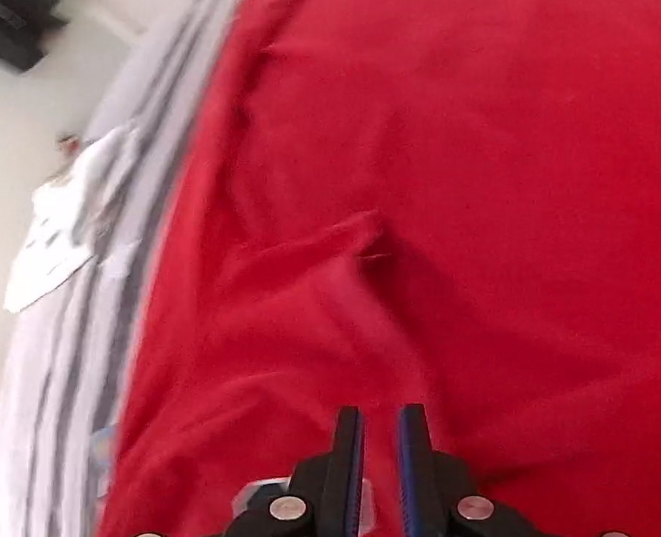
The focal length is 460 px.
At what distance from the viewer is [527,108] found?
209 millimetres

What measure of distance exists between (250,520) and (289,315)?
0.527 ft

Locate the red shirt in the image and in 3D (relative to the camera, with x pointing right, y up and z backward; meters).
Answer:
(525, 232), at (0.085, 0.017, -0.189)

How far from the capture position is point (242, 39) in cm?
41.5

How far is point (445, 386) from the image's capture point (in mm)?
187

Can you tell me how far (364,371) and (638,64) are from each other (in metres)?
0.209

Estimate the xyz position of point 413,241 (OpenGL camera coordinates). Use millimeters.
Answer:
(41, 13, -222)

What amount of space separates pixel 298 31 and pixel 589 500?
0.414 metres

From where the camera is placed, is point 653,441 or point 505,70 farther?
point 505,70

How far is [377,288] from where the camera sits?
22.3 centimetres

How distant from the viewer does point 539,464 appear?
152 millimetres

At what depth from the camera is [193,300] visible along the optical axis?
0.957 ft

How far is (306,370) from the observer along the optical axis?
0.716 ft

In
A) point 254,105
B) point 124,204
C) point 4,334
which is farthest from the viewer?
point 4,334

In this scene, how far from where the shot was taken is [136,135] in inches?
23.62

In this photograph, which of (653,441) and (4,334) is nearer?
(653,441)

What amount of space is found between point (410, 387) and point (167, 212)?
14.11 inches

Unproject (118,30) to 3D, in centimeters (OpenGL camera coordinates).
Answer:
(-122.6, 135.3, -215.3)
